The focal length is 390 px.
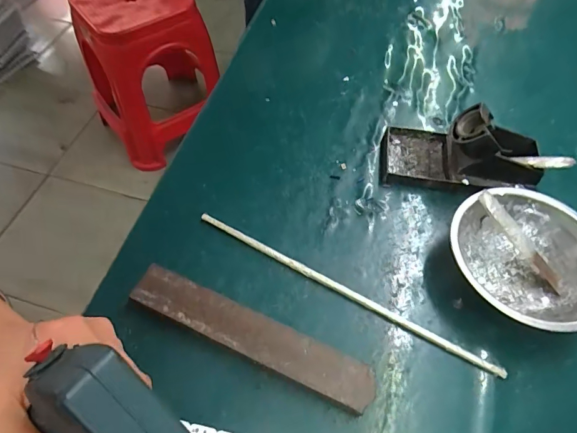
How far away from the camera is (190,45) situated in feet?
3.29

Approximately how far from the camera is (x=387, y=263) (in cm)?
36.0

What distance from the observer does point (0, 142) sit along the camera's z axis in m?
1.35

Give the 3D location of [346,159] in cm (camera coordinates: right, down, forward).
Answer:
(6.2, -6.0, 42.2)

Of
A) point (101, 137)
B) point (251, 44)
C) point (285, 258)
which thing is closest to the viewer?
point (285, 258)

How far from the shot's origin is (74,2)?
3.085 ft

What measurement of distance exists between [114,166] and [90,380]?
1194 mm

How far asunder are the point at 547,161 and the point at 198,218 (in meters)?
0.33

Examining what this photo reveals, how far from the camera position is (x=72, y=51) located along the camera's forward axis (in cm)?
154.2

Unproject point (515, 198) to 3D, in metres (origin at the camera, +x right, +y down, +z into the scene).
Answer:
(0.208, -0.017, 0.367)

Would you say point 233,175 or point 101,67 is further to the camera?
point 101,67

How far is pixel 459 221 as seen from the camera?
1.128 ft

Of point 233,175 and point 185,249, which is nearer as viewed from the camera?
point 185,249

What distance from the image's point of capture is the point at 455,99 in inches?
18.90

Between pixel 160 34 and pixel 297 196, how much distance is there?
77.4 cm

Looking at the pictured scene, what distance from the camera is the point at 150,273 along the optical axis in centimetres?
32.5

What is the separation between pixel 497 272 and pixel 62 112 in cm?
141.7

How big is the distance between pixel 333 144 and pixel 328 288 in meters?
0.17

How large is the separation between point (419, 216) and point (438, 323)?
105mm

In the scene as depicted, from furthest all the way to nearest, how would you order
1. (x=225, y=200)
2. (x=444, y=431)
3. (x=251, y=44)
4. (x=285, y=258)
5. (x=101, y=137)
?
1. (x=101, y=137)
2. (x=251, y=44)
3. (x=225, y=200)
4. (x=285, y=258)
5. (x=444, y=431)

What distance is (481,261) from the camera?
0.36 m

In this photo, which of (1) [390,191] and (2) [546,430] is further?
(1) [390,191]

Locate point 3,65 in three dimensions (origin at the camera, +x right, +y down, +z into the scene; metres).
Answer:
(-0.965, -0.511, 1.317)
